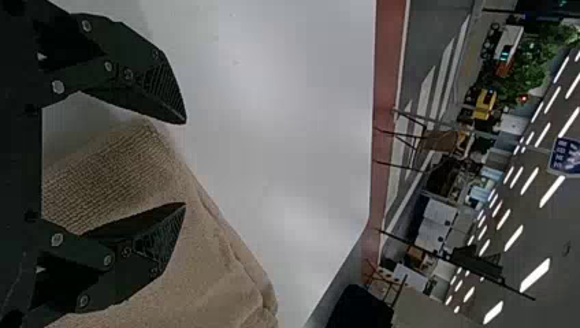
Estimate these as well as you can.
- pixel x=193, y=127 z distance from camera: 23.7 centimetres
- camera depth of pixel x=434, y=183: 826.0 centimetres
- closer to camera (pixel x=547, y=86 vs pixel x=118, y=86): pixel x=118, y=86
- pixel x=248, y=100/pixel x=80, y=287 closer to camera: pixel x=80, y=287
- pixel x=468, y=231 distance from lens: 782.5 centimetres
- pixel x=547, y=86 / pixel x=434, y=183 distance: 384.5 centimetres
